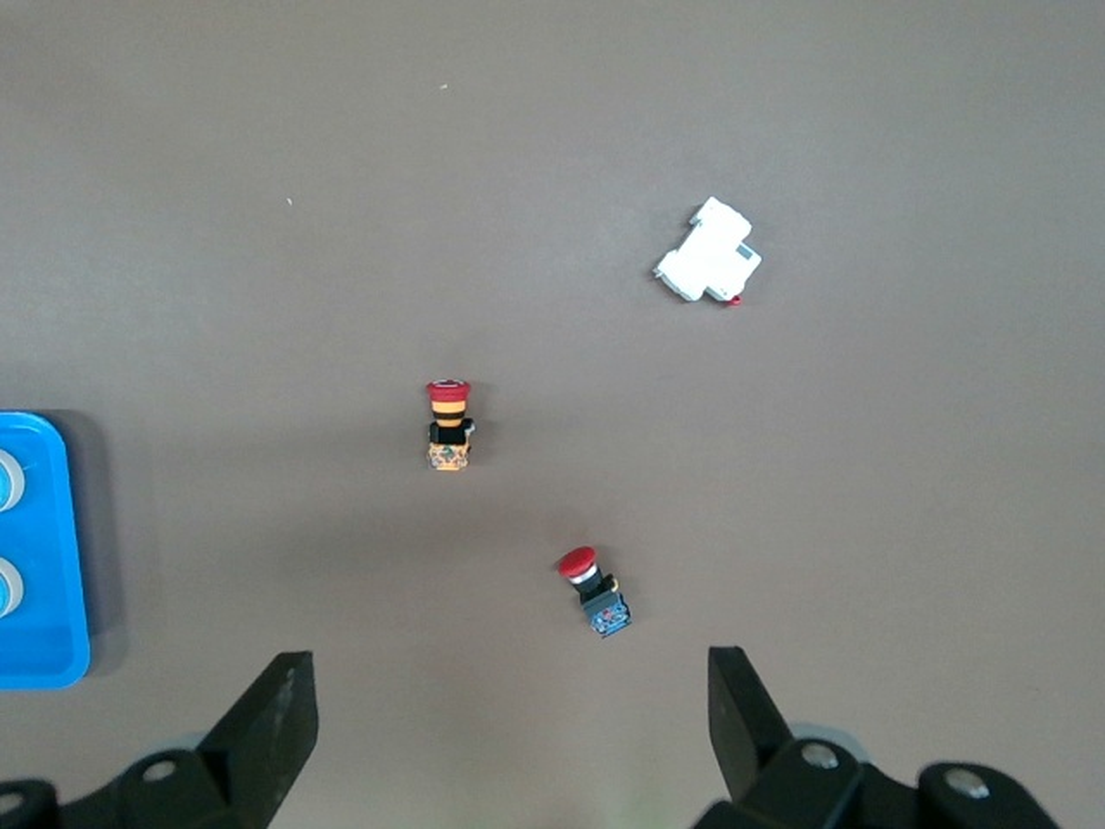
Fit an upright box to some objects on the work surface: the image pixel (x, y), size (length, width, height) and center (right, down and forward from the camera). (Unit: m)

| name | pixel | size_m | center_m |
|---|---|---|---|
| toy figurine | [606, 612] | [0.081, 0.037, 0.033] | [0.040, 0.161, 0.616] |

